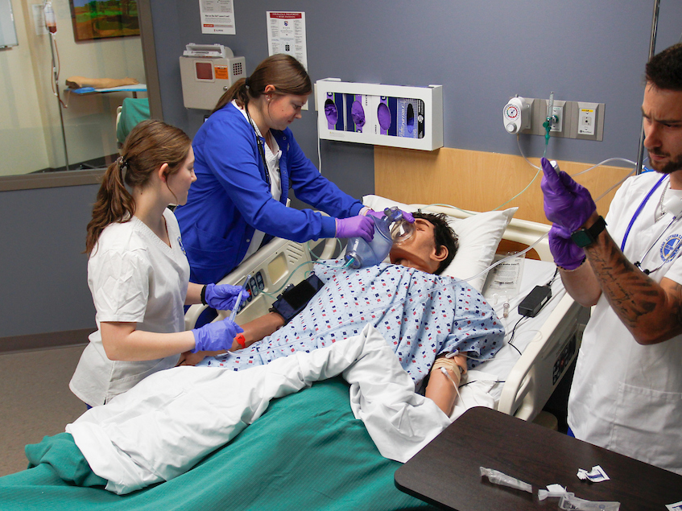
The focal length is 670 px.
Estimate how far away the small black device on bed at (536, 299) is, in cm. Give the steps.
Edges: (548, 285), (522, 315)
True span: about 14.4 cm
Span in pixels = sqrt((548 - 522)^2 + (315 - 285)^2) = 40 px
Distance = focal length * true span / span in pixels = 670 * 14.4 / 40 = 241.2 cm
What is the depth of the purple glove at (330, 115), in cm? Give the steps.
Edges: (329, 97), (332, 129)
True span: about 15.4 cm
Span in pixels = sqrt((332 - 329)^2 + (129 - 97)^2) = 32 px
Distance = focal length * true span / span in pixels = 670 * 15.4 / 32 = 322.4 cm
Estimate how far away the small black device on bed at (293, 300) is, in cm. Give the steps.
Edges: (279, 314), (317, 276)
True span: about 19.1 cm
Span in pixels = sqrt((317 - 279)^2 + (314 - 276)^2) = 54 px
Distance = focal length * true span / span in pixels = 670 * 19.1 / 54 = 237.0 cm
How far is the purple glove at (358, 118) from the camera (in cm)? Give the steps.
Edges: (356, 100), (359, 132)
True span: about 14.9 cm
Span in pixels = sqrt((359 - 356)^2 + (132 - 100)^2) = 32 px
Distance = focal length * true span / span in pixels = 670 * 14.9 / 32 = 312.0 cm
